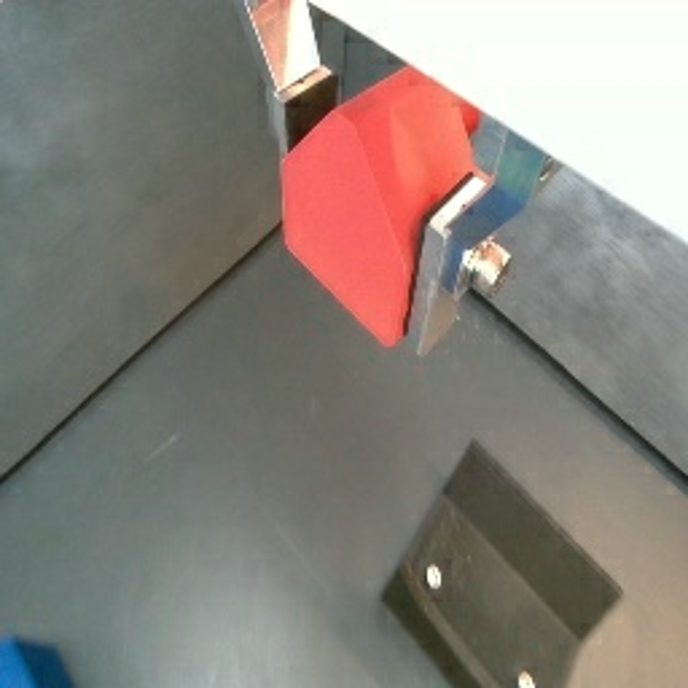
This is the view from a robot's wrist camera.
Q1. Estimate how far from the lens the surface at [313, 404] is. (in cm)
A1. 36.2 centimeters

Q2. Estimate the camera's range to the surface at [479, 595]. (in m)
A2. 0.299 meters

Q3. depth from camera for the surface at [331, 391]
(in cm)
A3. 36.8 centimeters

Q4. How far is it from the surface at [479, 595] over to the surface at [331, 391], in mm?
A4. 164 millimeters

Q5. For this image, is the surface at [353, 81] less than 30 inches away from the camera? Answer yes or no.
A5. Yes

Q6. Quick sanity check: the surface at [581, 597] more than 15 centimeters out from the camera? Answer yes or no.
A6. Yes

